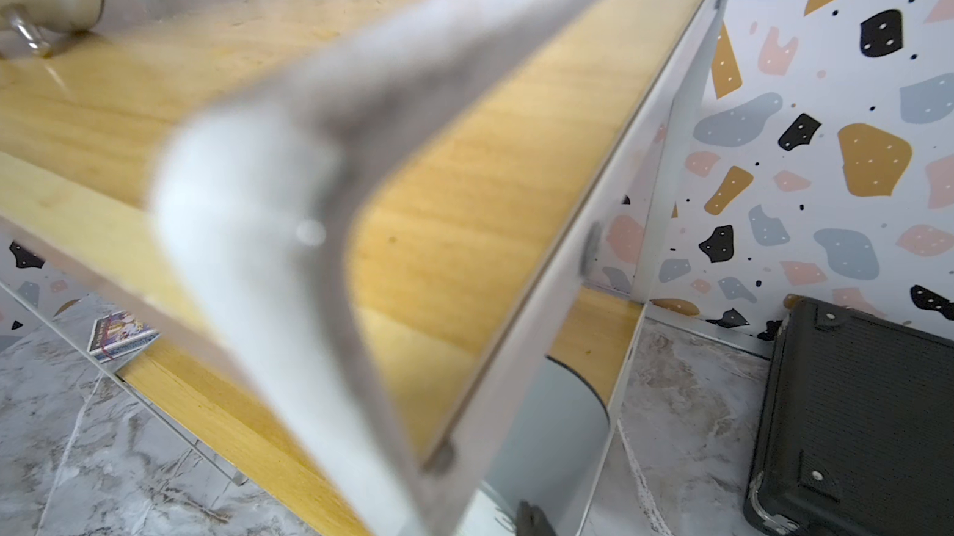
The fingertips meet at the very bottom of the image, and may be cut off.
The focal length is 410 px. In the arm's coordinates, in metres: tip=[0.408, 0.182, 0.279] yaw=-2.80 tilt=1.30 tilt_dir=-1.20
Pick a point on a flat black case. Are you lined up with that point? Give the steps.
Flat black case: at (912, 470)
Where the gripper would land if it went straight down: (478, 528)
Offset right in the image ≈ 0.284 m
Offset up in the image ≈ 0.098 m
Image right, in the arm's axes = (cos(yaw), sin(yaw)) = (cos(-2.80), sin(-2.80)) = (-0.942, -0.335)
Image up, in the arm's axes = (-sin(yaw), cos(yaw)) = (0.335, -0.942)
Move = offset right * image right + offset up * image up = 0.284 * (-0.942, -0.335) + 0.098 * (0.335, -0.942) = (-0.235, -0.187) m
New position = tip + move = (0.408, 0.182) + (-0.235, -0.187) = (0.173, -0.005) m
Distance to move = sqrt((-0.235)^2 + (-0.187)^2) = 0.300 m
Lined up (within 0.02 m)? 0.300 >= 0.02, so no
